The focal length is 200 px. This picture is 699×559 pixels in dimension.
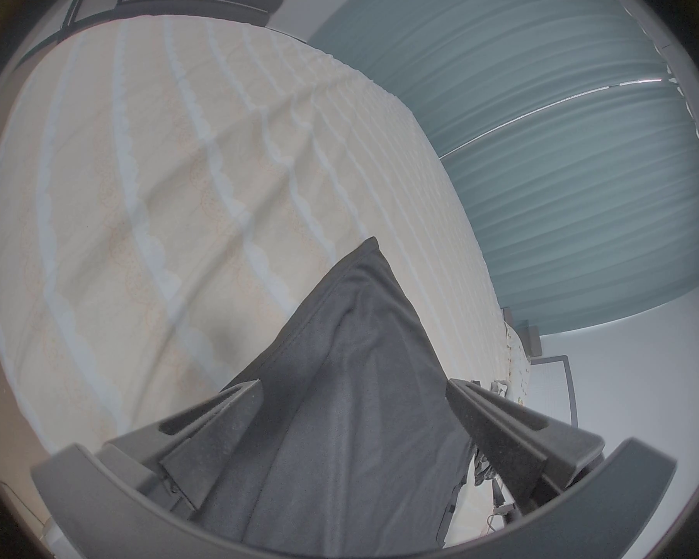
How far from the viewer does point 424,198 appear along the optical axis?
509 mm

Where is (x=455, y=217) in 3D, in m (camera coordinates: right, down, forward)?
(0.440, -0.262, 0.759)

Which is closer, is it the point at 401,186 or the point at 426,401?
the point at 426,401

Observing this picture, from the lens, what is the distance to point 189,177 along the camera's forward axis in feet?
0.412

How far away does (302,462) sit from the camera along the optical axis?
0.417 ft

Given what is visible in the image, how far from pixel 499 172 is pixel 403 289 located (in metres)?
1.400

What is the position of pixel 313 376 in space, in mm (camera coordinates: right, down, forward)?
(-31, 82, 158)

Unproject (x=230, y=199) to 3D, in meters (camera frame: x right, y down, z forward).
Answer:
(-0.100, -0.068, 0.149)

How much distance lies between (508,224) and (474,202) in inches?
11.69

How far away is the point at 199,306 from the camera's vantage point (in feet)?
0.386

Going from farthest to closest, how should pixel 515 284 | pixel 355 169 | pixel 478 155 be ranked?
pixel 515 284, pixel 478 155, pixel 355 169

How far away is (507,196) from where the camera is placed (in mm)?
1094

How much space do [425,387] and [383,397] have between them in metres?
0.104

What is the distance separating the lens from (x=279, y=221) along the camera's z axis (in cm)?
18.1

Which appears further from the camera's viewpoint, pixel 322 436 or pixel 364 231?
pixel 364 231

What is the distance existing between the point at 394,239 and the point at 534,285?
165.6 cm

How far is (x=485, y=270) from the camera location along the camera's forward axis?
3.314 ft

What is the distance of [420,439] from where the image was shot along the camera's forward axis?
235mm

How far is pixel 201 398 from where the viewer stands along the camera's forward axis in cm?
10.2

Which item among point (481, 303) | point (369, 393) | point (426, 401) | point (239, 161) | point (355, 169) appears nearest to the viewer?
point (239, 161)

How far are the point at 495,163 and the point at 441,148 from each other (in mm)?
390

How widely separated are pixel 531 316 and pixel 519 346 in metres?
0.596

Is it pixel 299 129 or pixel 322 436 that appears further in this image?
pixel 299 129
